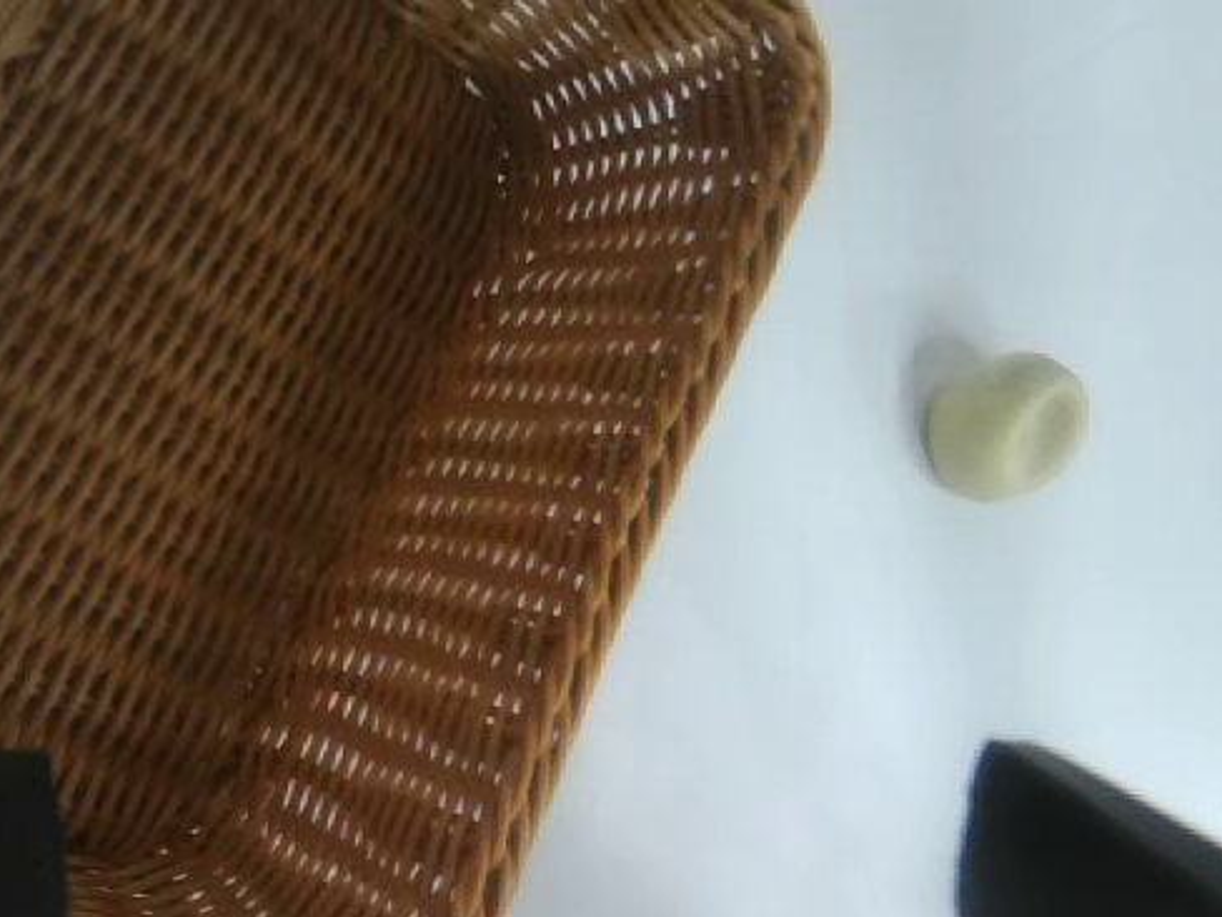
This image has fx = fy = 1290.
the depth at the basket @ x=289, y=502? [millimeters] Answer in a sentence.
Looking through the camera, the basket @ x=289, y=502 is about 331mm away.

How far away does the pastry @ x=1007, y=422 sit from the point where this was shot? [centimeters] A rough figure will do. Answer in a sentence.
The pastry @ x=1007, y=422 appears at a camera distance of 47cm.

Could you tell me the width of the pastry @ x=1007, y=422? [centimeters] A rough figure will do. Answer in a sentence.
The breadth of the pastry @ x=1007, y=422 is about 6cm.

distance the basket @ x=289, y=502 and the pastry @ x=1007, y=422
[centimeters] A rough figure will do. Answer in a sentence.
The 3D distance between the basket @ x=289, y=502 and the pastry @ x=1007, y=422 comes to 28cm.

